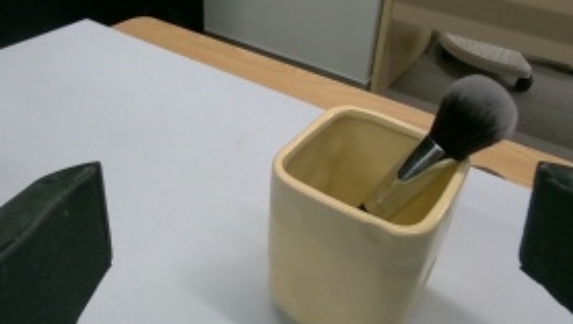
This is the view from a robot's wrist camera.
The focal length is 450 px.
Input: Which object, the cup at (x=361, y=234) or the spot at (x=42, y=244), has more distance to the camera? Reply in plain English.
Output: The cup at (x=361, y=234).
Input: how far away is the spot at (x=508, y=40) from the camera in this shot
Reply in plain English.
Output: The spot at (x=508, y=40) sits about 131.2 centimeters away.
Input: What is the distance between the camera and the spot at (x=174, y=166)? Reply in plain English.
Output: About 38.2 centimeters from the camera.
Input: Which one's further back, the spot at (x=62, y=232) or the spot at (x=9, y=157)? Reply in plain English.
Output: Looks like the spot at (x=9, y=157).
